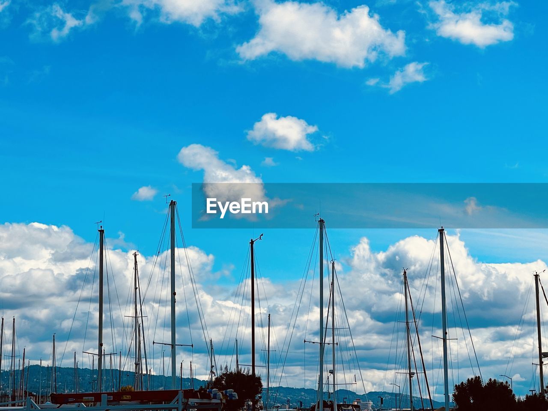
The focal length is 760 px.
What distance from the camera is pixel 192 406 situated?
125 ft

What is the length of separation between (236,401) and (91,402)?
1113 inches

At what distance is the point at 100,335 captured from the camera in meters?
58.0

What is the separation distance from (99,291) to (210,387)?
15.8 metres

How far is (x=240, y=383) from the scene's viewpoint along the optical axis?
74.3m

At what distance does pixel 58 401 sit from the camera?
3950 cm

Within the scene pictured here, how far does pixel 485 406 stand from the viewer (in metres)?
62.1

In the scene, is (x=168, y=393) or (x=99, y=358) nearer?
(x=168, y=393)

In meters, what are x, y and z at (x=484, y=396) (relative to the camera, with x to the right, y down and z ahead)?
(17.64, 15.99, 63.41)

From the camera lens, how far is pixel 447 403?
61.9m

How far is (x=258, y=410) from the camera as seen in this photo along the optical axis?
3105 inches

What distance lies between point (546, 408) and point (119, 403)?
42643 mm

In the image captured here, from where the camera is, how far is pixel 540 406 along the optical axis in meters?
65.0

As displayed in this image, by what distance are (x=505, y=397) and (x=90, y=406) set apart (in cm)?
3882

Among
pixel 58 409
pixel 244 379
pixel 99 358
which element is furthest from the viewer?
pixel 244 379

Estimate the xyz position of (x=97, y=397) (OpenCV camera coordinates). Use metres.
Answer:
(-9.13, 9.92, 39.09)

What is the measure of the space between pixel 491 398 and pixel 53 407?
124ft

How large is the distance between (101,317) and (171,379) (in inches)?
410

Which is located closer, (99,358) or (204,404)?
(204,404)

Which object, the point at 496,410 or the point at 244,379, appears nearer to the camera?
the point at 496,410

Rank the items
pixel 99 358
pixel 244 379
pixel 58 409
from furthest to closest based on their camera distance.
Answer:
1. pixel 244 379
2. pixel 99 358
3. pixel 58 409

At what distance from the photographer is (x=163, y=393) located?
38.2 meters

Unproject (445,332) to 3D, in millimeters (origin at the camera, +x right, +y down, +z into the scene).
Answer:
(15009, 11140, 66375)
